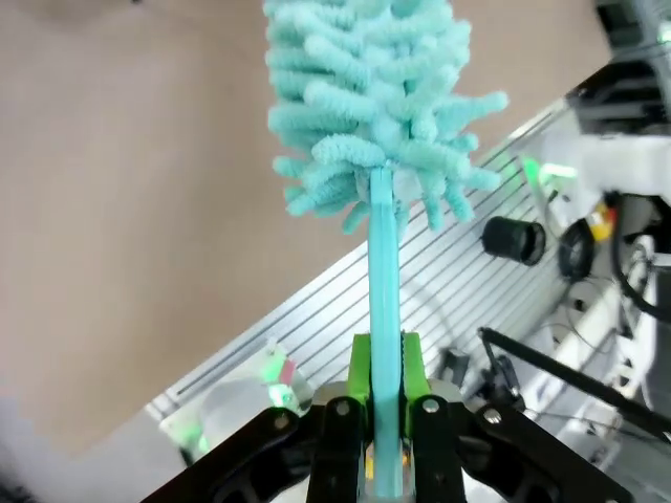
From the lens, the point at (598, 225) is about 76.7 centimeters away.
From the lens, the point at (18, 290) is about 31.1 centimeters away.
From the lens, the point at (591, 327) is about 76.3 centimeters away.
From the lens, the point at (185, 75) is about 34.1 centimeters away.
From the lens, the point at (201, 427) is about 54.9 centimeters away.
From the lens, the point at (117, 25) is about 29.9 centimeters away.
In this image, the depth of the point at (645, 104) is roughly 125.3 centimeters.
